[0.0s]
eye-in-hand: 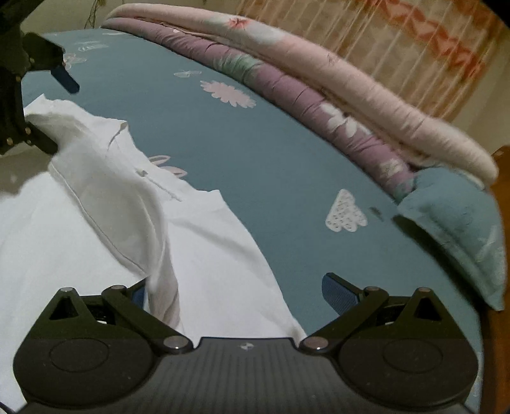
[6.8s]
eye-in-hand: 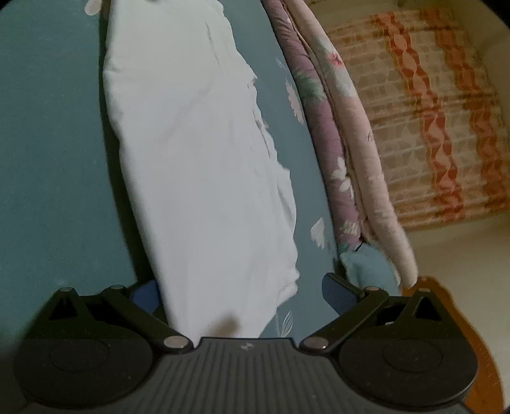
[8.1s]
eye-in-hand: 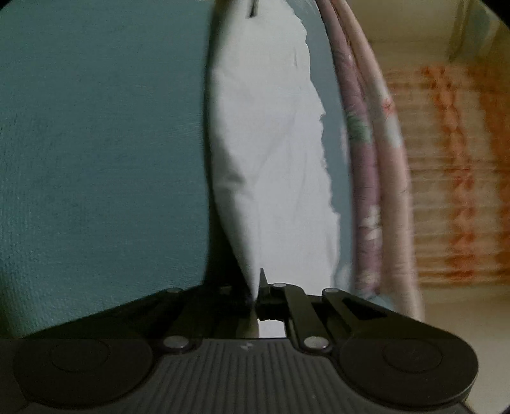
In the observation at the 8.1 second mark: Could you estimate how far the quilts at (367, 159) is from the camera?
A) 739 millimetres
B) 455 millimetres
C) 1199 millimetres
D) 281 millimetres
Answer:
A
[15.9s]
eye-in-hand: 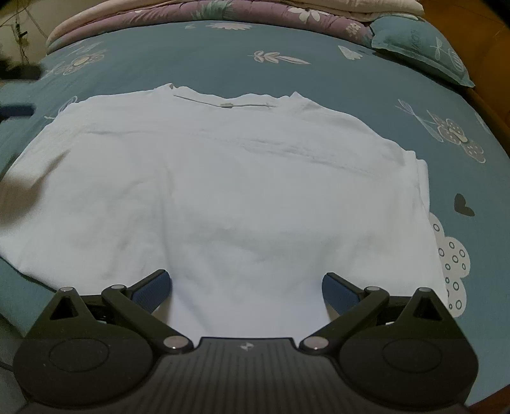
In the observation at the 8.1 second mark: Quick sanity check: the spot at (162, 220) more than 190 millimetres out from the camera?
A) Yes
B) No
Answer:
B
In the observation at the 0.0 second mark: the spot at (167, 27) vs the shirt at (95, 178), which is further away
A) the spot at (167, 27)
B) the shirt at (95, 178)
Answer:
A
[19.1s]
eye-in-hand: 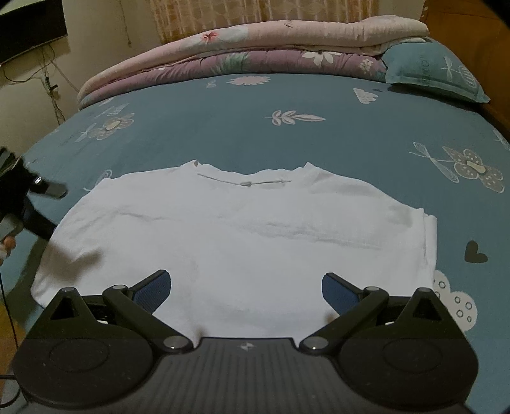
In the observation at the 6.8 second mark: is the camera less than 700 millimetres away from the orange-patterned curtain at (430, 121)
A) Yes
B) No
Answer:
B
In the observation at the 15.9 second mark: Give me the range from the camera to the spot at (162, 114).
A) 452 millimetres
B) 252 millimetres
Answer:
B
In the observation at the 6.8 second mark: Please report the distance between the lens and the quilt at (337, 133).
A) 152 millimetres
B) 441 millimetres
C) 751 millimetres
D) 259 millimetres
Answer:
C
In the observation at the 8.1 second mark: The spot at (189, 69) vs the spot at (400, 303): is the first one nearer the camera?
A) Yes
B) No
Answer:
A
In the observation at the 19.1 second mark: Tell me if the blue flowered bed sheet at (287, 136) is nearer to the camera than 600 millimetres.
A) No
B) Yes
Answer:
B
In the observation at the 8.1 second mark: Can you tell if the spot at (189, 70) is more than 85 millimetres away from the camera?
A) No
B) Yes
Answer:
B
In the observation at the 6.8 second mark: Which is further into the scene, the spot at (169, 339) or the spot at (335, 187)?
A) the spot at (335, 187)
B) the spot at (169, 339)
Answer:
A
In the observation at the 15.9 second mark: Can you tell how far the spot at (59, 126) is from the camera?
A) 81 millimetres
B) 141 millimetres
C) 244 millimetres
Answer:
C
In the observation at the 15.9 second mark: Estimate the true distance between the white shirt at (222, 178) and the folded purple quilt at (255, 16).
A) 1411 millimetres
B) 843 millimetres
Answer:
B
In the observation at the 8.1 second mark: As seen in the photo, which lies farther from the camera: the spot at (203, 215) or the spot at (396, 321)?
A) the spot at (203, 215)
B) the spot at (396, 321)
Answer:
A
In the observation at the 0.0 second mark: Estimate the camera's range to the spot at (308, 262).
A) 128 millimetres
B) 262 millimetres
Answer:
B
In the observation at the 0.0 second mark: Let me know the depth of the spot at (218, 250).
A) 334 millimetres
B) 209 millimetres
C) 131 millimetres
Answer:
B
